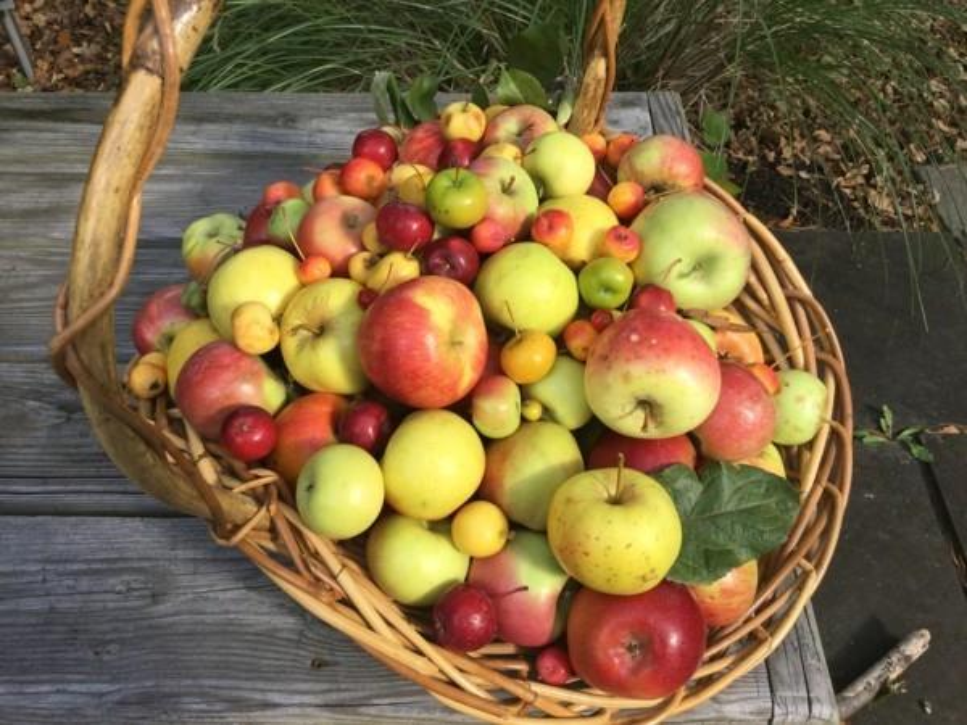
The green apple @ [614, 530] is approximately 2.7 inches in width.
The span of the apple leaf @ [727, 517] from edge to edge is 2.2 inches.
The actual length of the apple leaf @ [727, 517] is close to 3.2 inches.
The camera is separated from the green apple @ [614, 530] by 24.6 inches.
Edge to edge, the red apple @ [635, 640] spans 2.7 inches.
